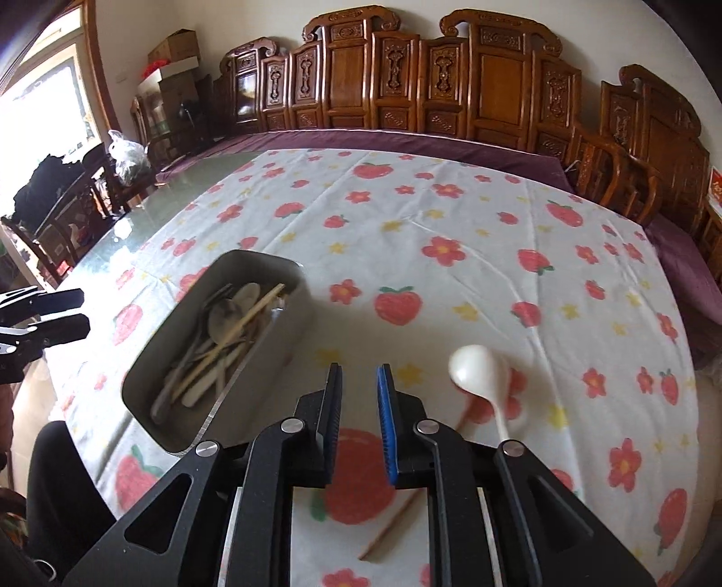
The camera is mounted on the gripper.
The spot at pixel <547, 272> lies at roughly 29.7 cm from the camera.
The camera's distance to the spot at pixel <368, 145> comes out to 92.8 cm.
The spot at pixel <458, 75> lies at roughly 80.1 cm from the camera.
